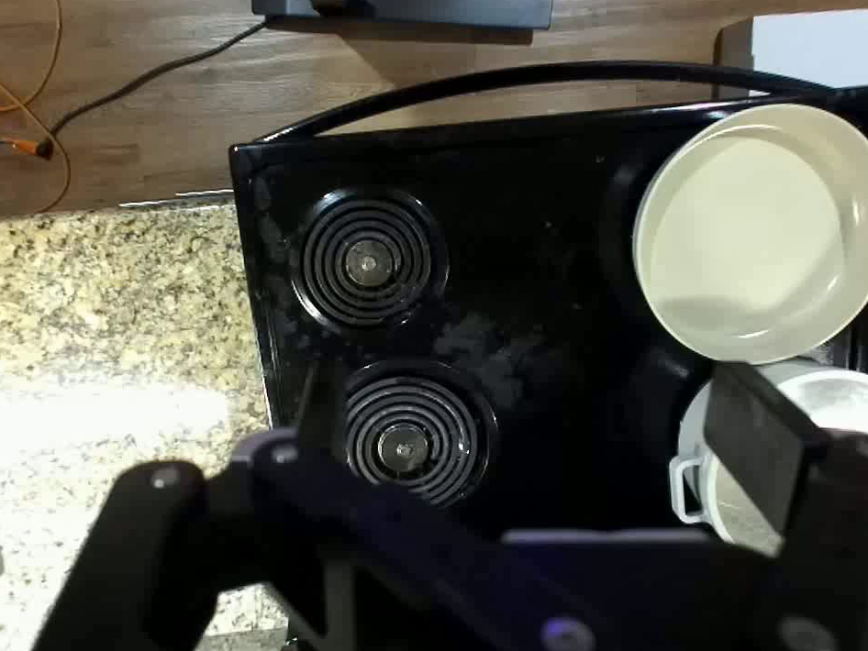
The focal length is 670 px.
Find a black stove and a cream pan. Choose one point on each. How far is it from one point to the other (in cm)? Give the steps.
Black stove: pixel (549, 268), depth ≈ 80.3 cm
Cream pan: pixel (758, 231), depth ≈ 78.7 cm
Offset in the image plane ≈ 24.5 cm
Depth offset = 80.3 - 78.7 = 1.6 cm
Distance = sqrt(offset in the image plane^2 + depth offset^2) = sqrt(24.5^2 + 1.6^2) = 24.6 cm
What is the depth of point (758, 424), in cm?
13.8
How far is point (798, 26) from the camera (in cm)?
148.0
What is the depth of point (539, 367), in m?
0.83
